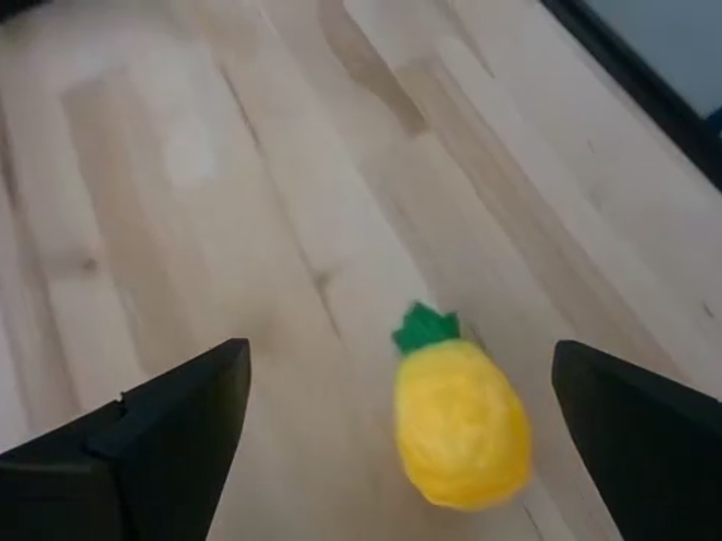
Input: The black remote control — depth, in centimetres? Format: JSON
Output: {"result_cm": null}
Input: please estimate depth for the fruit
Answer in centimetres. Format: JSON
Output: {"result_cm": 15.7}
